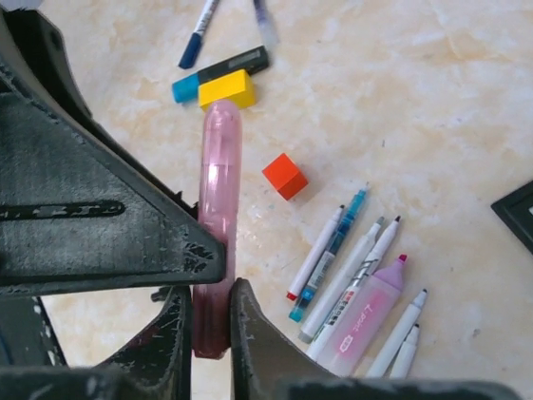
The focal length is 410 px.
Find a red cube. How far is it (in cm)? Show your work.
Pixel: (284, 177)
Endpoints: (272, 161), (299, 192)
Size in the image = sqrt((299 - 272)^2 + (192 - 161)^2) = 41 px
Real size: about 3.5 cm
Distance = focal length * real size / size in the image = 410 * 3.5 / 41 = 35.0 cm
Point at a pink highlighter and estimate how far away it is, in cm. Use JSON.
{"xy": [220, 180], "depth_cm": 12.7}
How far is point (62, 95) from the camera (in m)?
0.149
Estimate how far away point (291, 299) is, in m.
0.331
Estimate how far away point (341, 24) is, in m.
0.384
